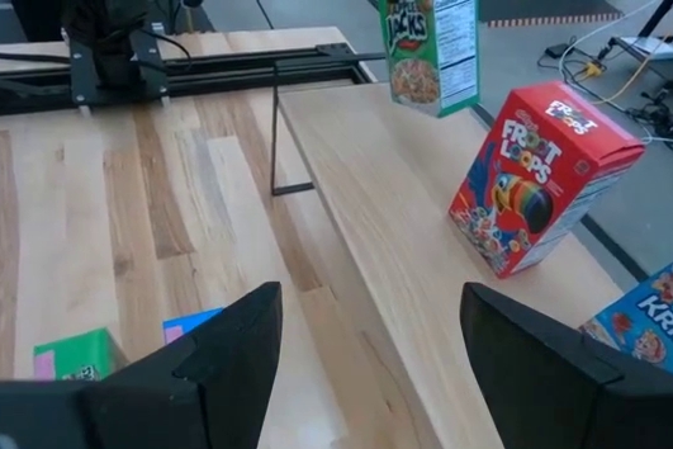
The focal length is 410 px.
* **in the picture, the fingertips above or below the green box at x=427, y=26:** below
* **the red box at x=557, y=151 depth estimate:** 24 cm
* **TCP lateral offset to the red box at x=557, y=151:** 12 cm right
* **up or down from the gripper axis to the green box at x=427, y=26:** up
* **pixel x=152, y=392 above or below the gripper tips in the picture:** below
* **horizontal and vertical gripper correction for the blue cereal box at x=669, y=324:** 16 cm right / 6 cm down
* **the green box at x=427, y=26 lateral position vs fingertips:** 6 cm right
